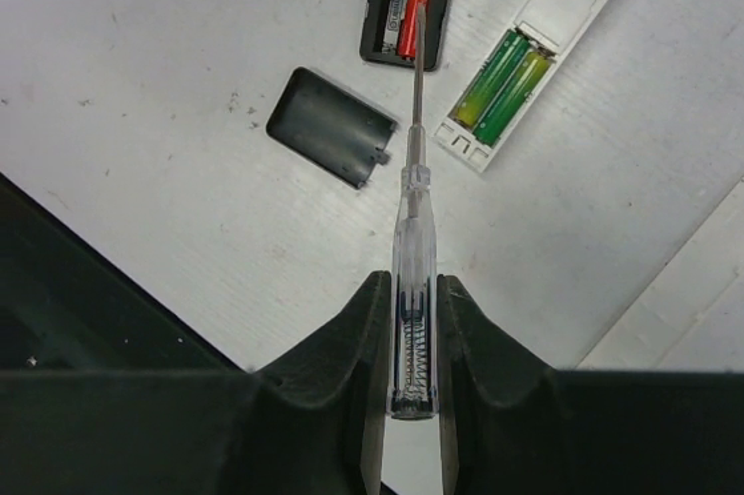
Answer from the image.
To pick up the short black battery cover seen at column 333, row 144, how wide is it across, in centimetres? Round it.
About 4 cm
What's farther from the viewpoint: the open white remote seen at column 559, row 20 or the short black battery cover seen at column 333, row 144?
The short black battery cover
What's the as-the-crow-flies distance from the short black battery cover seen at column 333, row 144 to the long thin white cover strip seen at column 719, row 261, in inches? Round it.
About 7 in
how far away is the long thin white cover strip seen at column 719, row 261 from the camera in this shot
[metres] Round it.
About 0.24 m
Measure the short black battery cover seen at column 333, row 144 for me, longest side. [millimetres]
About 61 mm
